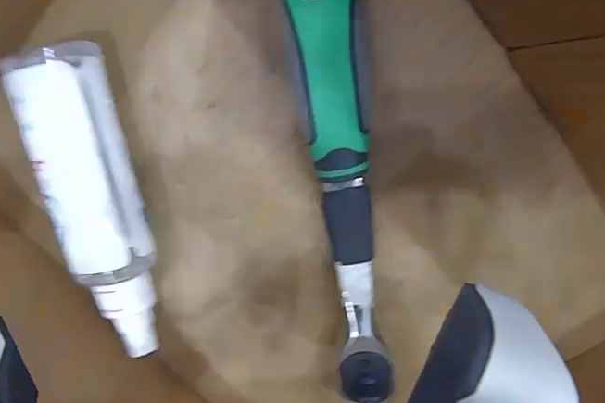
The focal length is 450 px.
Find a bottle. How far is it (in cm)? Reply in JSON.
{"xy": [57, 90], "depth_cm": 17.0}
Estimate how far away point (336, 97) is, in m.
0.167
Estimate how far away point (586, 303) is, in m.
0.209
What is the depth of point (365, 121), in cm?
17.2
